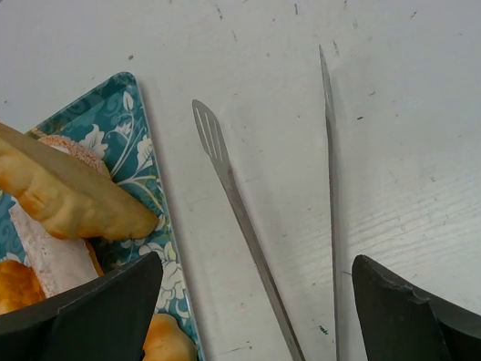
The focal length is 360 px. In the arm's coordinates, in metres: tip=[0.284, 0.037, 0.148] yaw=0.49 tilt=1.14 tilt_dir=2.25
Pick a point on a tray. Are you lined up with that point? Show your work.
Tray: pixel (105, 120)
Going straight down, the gripper lands at: (331, 281)
Gap right in the picture ≈ -0.237 m
Gap up in the picture ≈ 0.173 m
Picture right, in the arm's axes = (cos(yaw), sin(yaw)) = (cos(0.49), sin(0.49)) = (0.882, 0.471)
Picture up, in the arm's axes = (-sin(yaw), cos(yaw)) = (-0.471, 0.882)
Move = gap right × picture right + gap up × picture up = -0.237 × (0.882, 0.471) + 0.173 × (-0.471, 0.882) = (-0.291, 0.041) m
New position = tip + move = (0.284, 0.037) + (-0.291, 0.041) = (-0.007, 0.078) m
Distance to move = √((-0.291)² + 0.041²) = 0.294 m
Lined up (within 0.02 m)? 0.294 ≥ 0.02, so no
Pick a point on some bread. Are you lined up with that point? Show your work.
Bread: pixel (76, 204)
Going straight down, the gripper lands at: (331, 281)
Gap right in the picture ≈ -0.165 m
Gap up in the picture ≈ 0.053 m
Picture right, in the arm's axes = (cos(yaw), sin(yaw)) = (cos(0.49), sin(0.49)) = (0.882, 0.471)
Picture up, in the arm's axes = (-sin(yaw), cos(yaw)) = (-0.471, 0.882)
Move = gap right × picture right + gap up × picture up = -0.165 × (0.882, 0.471) + 0.053 × (-0.471, 0.882) = (-0.170, -0.031) m
New position = tip + move = (0.284, 0.037) + (-0.170, -0.031) = (0.114, 0.006) m
Distance to move = √((-0.170)² + (-0.031)²) = 0.173 m
Lined up (within 0.02 m)? 0.173 ≥ 0.02, so no
